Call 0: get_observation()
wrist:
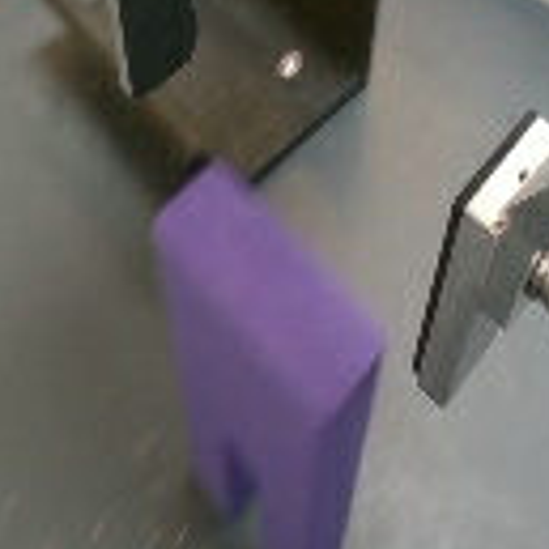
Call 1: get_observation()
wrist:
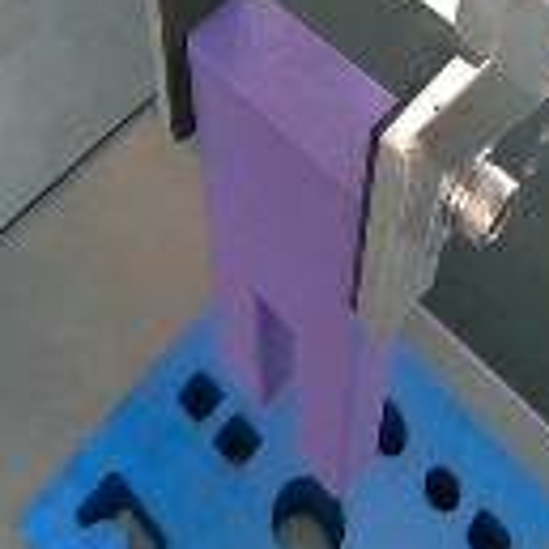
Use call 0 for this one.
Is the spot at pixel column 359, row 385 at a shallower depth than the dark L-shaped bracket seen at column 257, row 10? yes
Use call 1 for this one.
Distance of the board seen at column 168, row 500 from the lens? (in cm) roughly 38.1cm
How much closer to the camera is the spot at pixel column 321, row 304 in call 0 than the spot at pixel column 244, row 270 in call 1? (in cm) 3.4cm
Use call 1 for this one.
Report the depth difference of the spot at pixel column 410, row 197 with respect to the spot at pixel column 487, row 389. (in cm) roughly -37.6cm
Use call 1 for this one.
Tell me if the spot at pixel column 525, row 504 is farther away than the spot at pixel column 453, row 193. yes
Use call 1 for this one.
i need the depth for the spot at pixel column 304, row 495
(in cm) roughly 41.2cm
